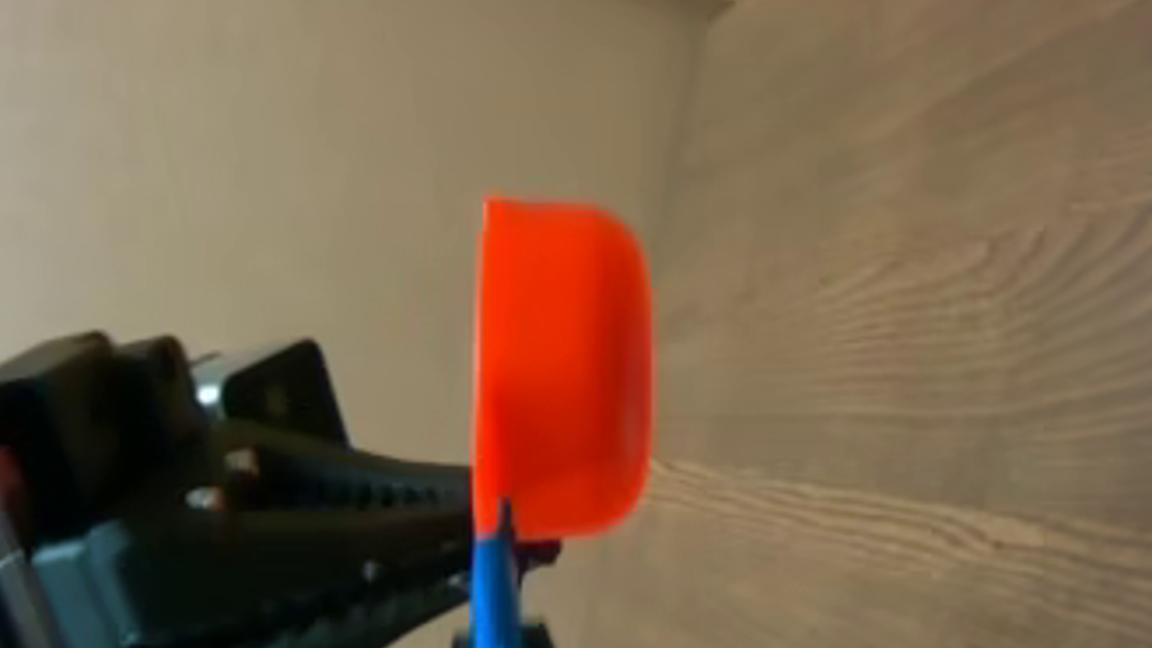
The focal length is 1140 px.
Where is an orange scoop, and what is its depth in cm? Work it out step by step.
Location: (561, 401)
Edges: (561, 204), (561, 537)
Apparent size = 537 - 204 = 333 px
Actual size ~ 5.7 cm
Depth = focal length * actual size / apparent size = 1140 * 5.7 / 333 = 19.5 cm
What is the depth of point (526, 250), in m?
0.19
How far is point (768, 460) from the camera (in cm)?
68.9
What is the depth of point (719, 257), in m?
0.83
